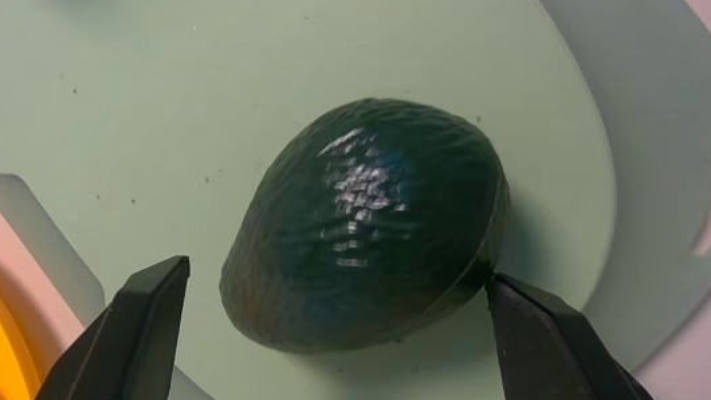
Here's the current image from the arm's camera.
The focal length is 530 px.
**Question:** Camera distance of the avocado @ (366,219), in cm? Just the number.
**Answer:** 12.0

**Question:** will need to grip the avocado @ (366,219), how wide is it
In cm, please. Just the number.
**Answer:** 6.3

